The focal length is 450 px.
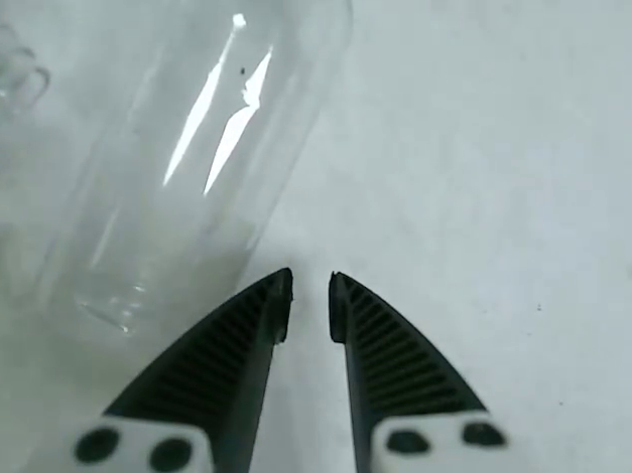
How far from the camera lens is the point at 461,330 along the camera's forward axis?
0.496 ft

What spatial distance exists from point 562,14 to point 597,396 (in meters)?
0.131

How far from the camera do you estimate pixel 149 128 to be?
0.135m

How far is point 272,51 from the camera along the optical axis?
5.41 inches

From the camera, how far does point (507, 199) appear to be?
150 mm

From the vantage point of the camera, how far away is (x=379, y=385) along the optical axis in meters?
0.093

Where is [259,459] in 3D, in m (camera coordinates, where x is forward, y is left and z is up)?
(0.146, 0.018, -0.071)

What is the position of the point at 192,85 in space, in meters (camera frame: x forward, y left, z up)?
(0.135, 0.036, 0.045)

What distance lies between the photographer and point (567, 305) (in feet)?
0.510

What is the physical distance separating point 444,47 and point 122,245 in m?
0.116

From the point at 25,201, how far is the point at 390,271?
0.361 feet

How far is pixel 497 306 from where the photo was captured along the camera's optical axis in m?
0.152

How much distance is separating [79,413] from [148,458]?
0.278 feet

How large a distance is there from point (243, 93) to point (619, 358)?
0.516 ft

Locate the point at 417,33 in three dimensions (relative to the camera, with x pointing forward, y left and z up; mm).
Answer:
(142, -32, 64)

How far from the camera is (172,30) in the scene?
0.439ft

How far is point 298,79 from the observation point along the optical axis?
0.139m

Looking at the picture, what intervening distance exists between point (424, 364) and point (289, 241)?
6.1cm
